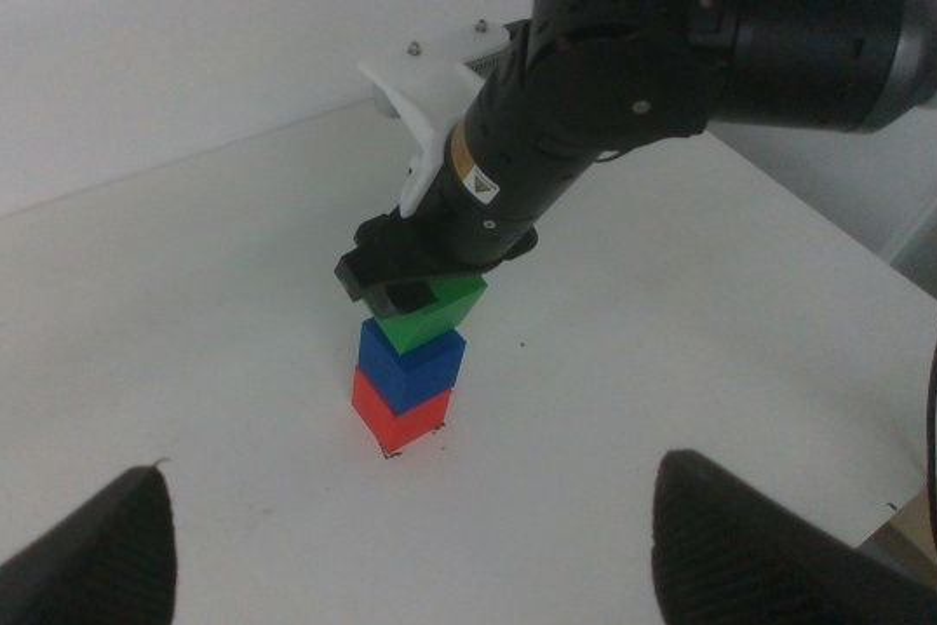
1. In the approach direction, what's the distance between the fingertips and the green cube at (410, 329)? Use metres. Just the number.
0.332
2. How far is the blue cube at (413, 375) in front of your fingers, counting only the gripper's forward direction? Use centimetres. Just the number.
35.1
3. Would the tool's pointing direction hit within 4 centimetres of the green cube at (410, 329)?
No
